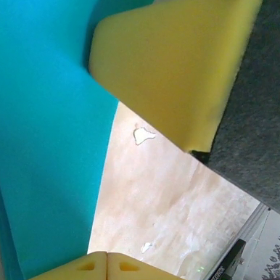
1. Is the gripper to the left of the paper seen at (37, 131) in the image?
No.
